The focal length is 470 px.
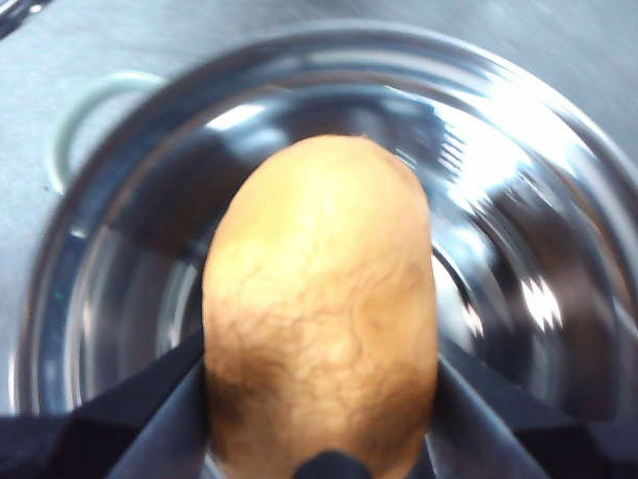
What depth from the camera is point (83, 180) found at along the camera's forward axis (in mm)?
199

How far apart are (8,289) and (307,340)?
0.298 meters

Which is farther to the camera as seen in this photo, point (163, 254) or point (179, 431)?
point (163, 254)

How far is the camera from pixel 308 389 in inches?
3.29

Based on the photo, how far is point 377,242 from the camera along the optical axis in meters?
0.088

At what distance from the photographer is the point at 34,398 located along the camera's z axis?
181 millimetres

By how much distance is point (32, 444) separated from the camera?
0.054 metres

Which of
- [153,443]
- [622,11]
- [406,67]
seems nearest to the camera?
[153,443]

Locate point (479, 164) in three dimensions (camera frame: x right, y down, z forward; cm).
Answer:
(7.3, -3.4, 21.4)

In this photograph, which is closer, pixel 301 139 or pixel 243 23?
pixel 301 139

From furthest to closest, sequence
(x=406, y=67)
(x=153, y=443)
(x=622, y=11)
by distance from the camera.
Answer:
(x=622, y=11), (x=406, y=67), (x=153, y=443)

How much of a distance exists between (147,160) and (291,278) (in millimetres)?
148

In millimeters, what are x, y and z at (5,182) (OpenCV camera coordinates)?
(-213, -39, 327)

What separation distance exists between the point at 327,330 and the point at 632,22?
1.234 ft

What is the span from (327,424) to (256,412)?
14mm

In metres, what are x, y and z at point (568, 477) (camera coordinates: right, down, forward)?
(0.033, 0.032, 0.063)

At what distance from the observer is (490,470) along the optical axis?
0.276 ft

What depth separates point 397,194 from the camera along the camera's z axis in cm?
9.4

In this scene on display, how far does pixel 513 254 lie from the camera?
22.6 cm

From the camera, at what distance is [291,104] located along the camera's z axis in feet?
0.692

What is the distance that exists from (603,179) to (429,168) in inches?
2.83

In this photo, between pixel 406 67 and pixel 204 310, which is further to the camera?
pixel 406 67

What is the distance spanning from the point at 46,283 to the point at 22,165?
0.601 feet
